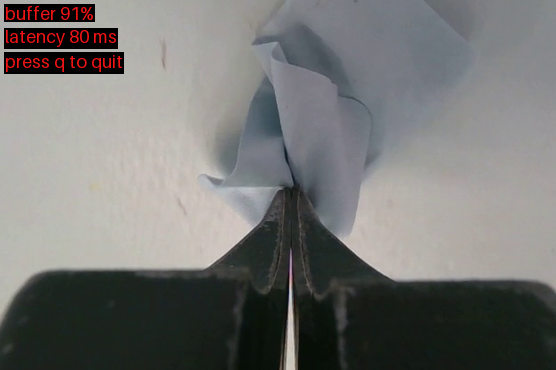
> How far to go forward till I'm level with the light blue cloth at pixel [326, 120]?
~2.9 centimetres
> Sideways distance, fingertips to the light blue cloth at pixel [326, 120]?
right by 1.4 centimetres
